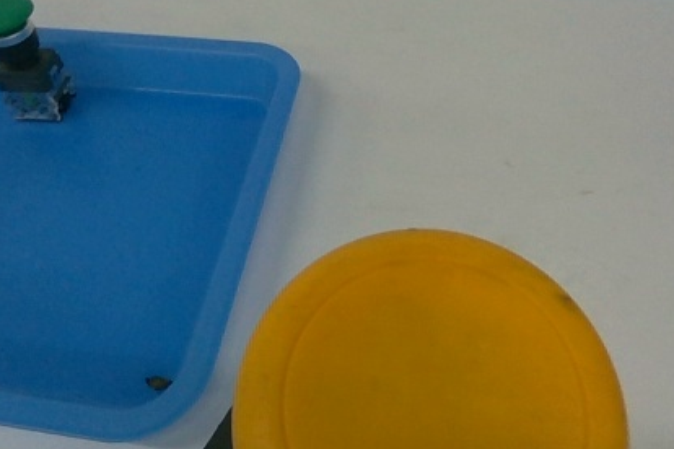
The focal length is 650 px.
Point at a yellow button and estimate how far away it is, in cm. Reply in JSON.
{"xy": [430, 418], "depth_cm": 6.2}
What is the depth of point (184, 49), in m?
0.419
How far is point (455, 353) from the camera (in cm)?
6.5
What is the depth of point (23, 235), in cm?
36.4
